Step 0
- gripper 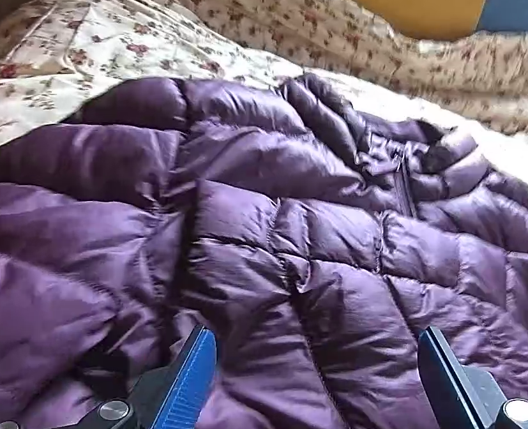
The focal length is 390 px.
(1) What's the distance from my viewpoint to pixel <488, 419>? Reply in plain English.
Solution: Estimated at 64 millimeters.
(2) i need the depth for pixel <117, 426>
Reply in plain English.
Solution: The depth is 67 millimeters.
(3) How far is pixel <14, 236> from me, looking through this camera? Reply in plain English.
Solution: I'd estimate 151 millimeters.
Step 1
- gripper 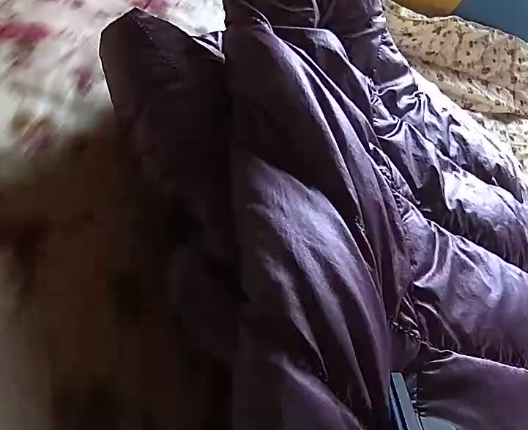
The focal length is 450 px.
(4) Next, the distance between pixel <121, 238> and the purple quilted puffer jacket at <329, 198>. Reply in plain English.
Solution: About 87 millimeters, straight-line.
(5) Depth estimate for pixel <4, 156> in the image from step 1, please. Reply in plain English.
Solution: Around 161 millimeters.
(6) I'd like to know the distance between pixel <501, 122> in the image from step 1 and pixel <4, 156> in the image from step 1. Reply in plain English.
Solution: My estimate is 1372 millimeters.
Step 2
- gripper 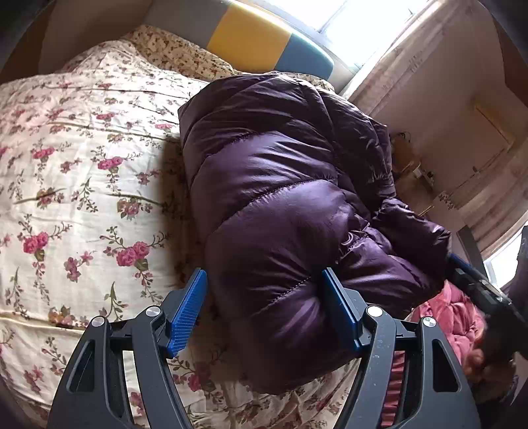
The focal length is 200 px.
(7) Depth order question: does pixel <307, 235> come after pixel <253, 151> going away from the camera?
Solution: no
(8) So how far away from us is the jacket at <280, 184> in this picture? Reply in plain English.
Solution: The jacket at <280, 184> sits about 142 millimeters away.
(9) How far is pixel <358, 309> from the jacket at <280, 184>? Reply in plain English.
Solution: It's about 96 millimeters.
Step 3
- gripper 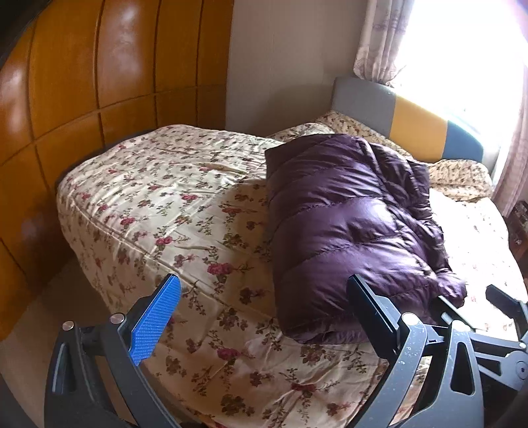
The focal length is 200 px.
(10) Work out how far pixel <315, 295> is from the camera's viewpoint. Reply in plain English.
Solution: It's about 149 millimeters away.
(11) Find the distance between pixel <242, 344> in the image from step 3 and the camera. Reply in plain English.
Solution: It's about 206 millimeters away.
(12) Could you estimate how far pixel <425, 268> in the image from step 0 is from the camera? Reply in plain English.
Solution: Roughly 208 millimeters.
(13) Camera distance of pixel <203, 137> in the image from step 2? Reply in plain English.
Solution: Approximately 178 millimeters.
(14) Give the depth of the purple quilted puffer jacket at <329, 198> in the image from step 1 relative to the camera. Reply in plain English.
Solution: The depth is 129 millimeters.
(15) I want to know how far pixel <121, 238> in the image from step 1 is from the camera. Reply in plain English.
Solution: Depth: 172 millimeters.
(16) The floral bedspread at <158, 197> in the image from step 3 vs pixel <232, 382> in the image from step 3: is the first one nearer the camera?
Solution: no
